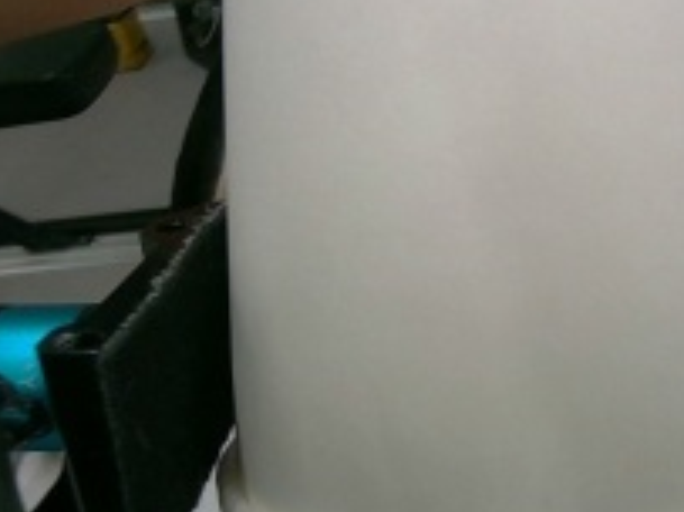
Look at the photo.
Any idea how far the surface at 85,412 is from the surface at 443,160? 4cm
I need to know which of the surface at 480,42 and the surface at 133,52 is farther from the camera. The surface at 133,52
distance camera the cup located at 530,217 7cm
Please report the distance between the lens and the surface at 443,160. 7cm
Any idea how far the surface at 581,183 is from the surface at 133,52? 245cm
